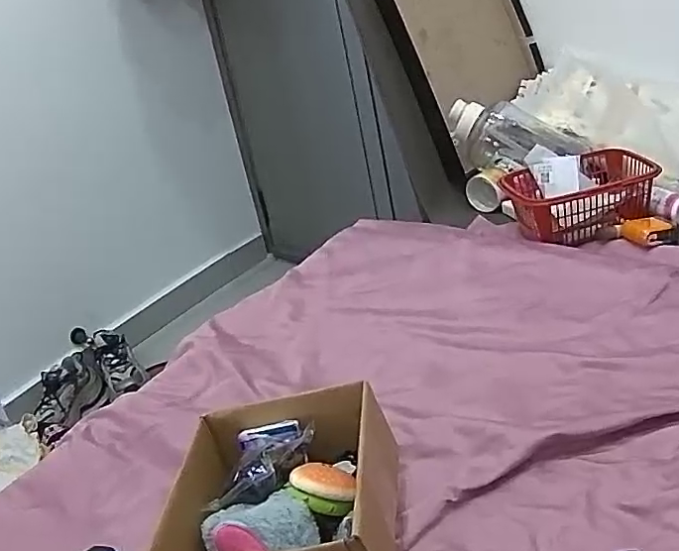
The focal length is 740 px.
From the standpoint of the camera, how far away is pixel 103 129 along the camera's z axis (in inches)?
69.33

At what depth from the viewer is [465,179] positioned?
1187mm

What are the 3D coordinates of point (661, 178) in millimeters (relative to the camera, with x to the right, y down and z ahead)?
(490, -159, 1057)

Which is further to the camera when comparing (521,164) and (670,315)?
(521,164)

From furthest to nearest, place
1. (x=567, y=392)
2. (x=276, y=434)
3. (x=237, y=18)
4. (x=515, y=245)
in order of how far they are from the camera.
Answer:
(x=237, y=18) > (x=515, y=245) > (x=567, y=392) > (x=276, y=434)

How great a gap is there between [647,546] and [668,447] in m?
0.112

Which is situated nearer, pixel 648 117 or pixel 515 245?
pixel 515 245

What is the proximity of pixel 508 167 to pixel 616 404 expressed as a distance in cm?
59.0

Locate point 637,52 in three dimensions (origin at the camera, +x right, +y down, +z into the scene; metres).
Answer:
(0.529, -0.417, 1.220)

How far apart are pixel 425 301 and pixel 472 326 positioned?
0.084 m

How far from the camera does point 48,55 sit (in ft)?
5.279

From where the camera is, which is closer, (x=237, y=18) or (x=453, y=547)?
(x=453, y=547)

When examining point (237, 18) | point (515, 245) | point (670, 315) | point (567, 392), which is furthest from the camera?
point (237, 18)

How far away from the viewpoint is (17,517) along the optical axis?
691mm

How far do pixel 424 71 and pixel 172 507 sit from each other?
2.700ft

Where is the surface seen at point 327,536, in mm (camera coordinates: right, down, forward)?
(-10, 205, 558)

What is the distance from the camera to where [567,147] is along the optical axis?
1.074 m

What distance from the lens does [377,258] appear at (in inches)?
39.36

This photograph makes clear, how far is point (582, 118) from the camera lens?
1.156 m

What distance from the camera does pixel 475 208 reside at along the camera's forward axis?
118.3 centimetres

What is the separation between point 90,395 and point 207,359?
3.071 feet

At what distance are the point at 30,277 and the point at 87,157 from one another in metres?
0.326

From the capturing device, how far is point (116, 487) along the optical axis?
705 millimetres
